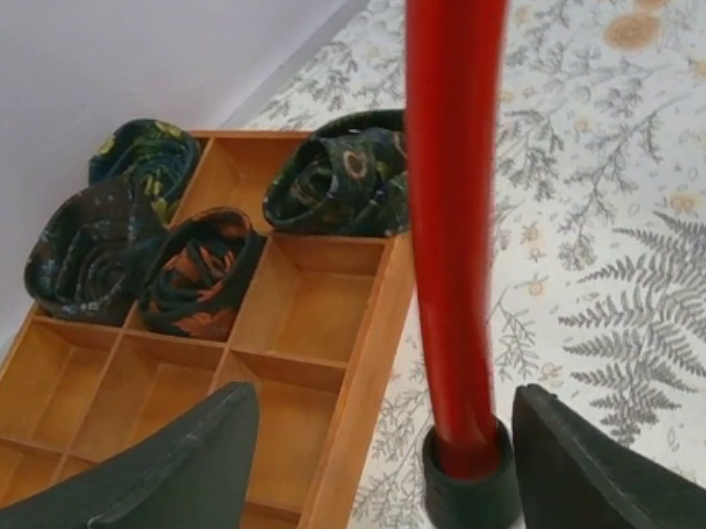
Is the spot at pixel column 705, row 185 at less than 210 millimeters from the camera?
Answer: no
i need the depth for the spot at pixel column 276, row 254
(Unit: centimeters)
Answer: Around 47.5 centimeters.
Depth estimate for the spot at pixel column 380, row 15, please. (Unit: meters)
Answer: 0.636 meters.
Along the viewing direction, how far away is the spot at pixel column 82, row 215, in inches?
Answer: It's roughly 20.4 inches from the lens.
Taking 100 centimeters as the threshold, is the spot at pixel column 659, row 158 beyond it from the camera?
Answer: no
